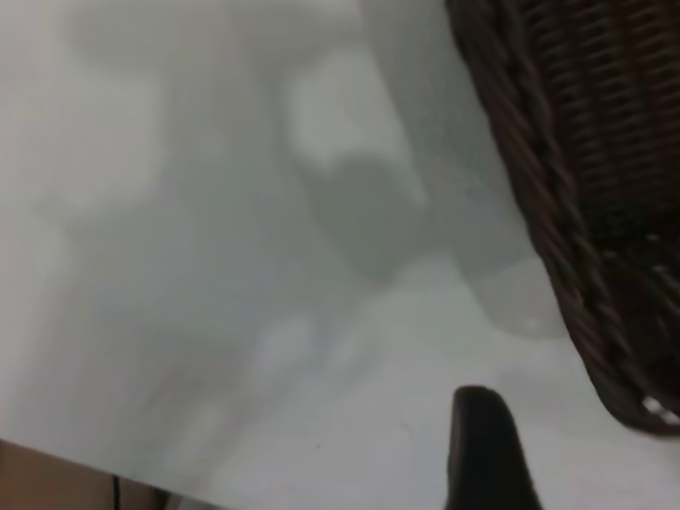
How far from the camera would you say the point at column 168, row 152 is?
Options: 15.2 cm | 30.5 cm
30.5 cm
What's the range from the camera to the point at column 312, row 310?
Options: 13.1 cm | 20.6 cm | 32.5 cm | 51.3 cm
32.5 cm
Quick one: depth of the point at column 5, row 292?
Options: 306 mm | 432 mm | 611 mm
306 mm
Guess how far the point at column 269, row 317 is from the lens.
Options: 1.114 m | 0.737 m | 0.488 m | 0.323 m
0.323 m
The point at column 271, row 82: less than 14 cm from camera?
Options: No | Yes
No
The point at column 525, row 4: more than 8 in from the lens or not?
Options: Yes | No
Yes
